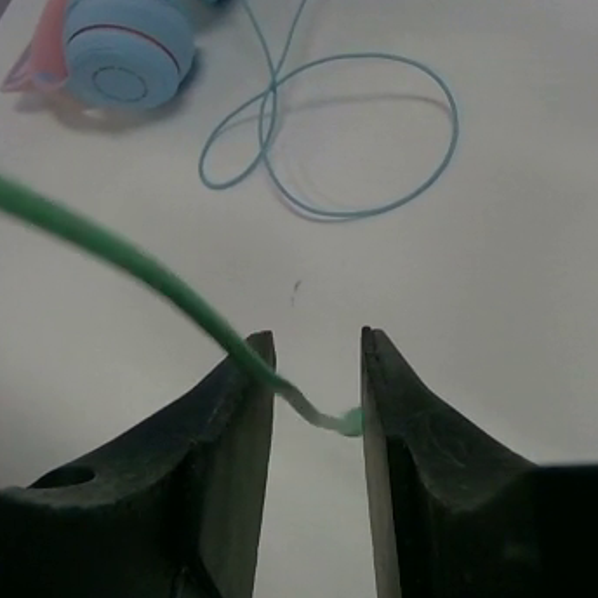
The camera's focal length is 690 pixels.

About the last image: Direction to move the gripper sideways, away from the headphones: right.
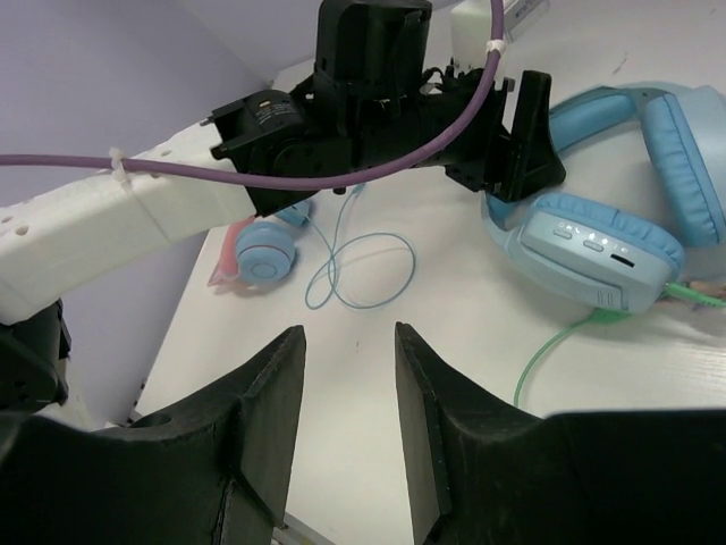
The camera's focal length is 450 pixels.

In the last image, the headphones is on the right.
